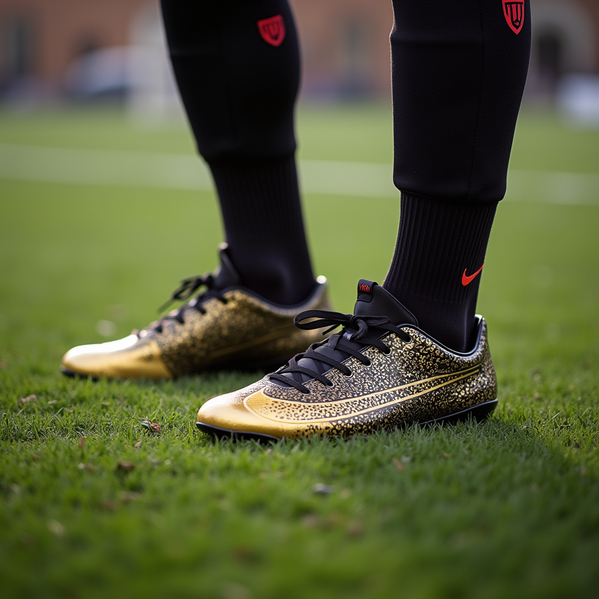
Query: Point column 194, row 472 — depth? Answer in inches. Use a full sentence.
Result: The estimated depth of point column 194, row 472 from the camera is 32.2 in.
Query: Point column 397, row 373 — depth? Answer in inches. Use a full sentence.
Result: The estimated depth of point column 397, row 373 from the camera is 35.2 in.
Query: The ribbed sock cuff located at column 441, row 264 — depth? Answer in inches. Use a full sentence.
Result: The estimated depth of the ribbed sock cuff located at column 441, row 264 from the camera is 35.9 in.
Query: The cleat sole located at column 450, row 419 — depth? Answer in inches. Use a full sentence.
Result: The estimated depth of the cleat sole located at column 450, row 419 from the camera is 36.8 in.
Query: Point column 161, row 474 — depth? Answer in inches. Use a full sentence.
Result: The estimated depth of point column 161, row 474 from the camera is 32.1 in.
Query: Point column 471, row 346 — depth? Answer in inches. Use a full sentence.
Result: The estimated depth of point column 471, row 346 from the camera is 37.5 in.
